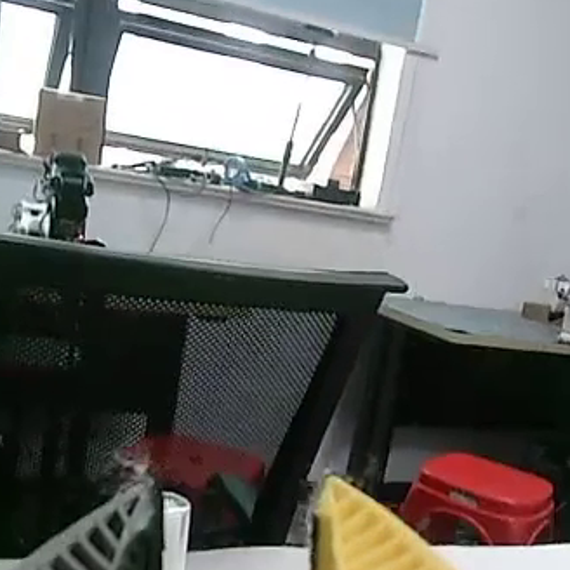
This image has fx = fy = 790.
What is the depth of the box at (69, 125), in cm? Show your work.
Real size ≈ 15.6 cm
Opposite edges: (35, 120), (103, 131)
Apparent size = √((103 − 35)² + (131 − 120)²) = 69 px
Depth = focal length × real size / apparent size = 790 × 15.6 / 69 = 178.6 cm
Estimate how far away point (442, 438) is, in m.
2.154
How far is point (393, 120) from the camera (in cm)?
216.3
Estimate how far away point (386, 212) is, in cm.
222.3
